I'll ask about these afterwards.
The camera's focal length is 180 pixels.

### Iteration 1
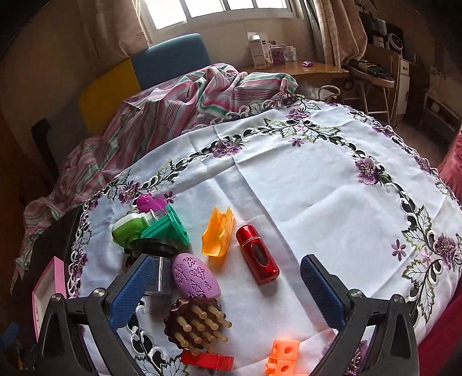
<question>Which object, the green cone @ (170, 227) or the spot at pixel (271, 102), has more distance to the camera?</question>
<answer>the spot at pixel (271, 102)</answer>

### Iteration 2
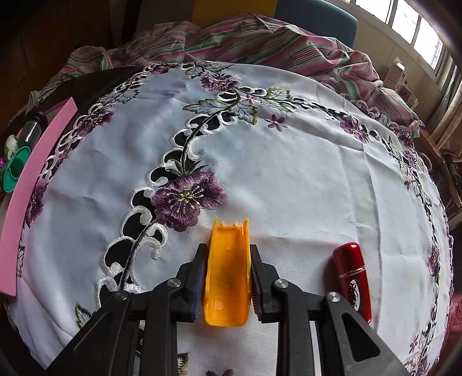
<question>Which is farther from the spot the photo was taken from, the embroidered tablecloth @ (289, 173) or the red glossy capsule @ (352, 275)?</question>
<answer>the embroidered tablecloth</answer>
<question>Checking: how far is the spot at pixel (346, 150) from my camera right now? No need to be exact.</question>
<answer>about 8 inches</answer>
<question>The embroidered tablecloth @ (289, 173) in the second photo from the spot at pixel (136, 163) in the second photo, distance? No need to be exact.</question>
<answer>about 6 inches</answer>
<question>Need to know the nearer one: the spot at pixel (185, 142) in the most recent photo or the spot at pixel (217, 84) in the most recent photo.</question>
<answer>the spot at pixel (185, 142) in the most recent photo</answer>
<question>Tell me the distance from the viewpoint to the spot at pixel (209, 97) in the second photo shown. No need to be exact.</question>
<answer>about 8 inches</answer>
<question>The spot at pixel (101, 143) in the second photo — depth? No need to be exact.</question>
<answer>about 6 inches</answer>
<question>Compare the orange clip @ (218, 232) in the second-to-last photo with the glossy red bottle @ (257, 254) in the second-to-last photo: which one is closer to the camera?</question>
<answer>the glossy red bottle</answer>
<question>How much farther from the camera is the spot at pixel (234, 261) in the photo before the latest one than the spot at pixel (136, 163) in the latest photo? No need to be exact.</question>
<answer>2 inches</answer>
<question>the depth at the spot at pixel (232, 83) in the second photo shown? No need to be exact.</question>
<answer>about 10 inches</answer>
